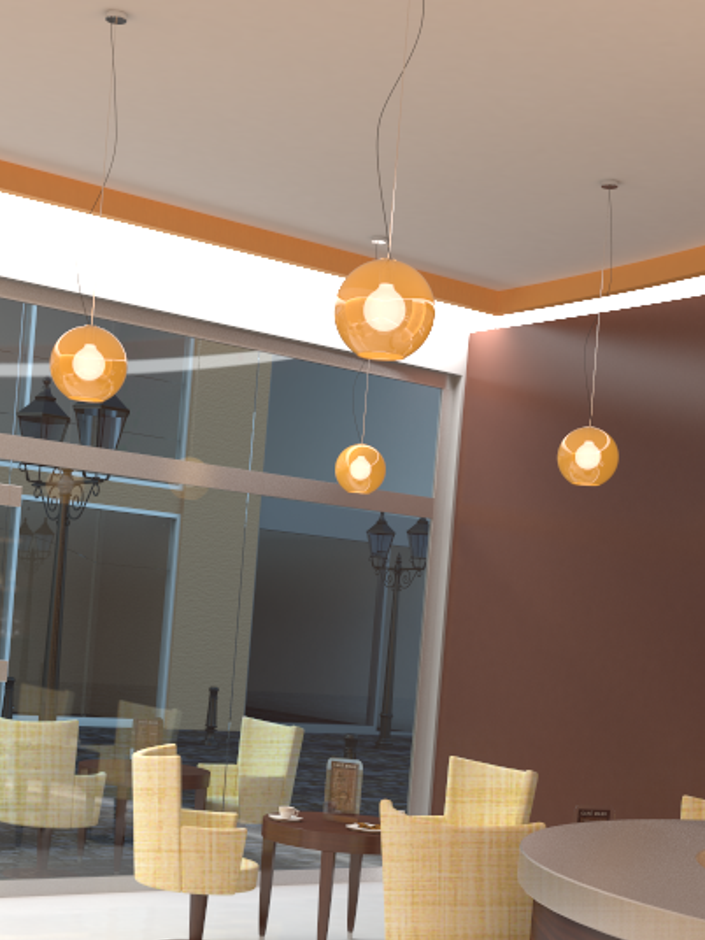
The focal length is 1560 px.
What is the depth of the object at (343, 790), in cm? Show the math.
Edges: (346, 757), (341, 815)
Physical span ~ 30.4 cm
Span in pixels = sqrt((346 - 341)**2 + (815 - 757)**2) = 58 px
Depth = focal length * physical span / span in pixels = 1560 * 30.4 / 58 = 817.7 cm
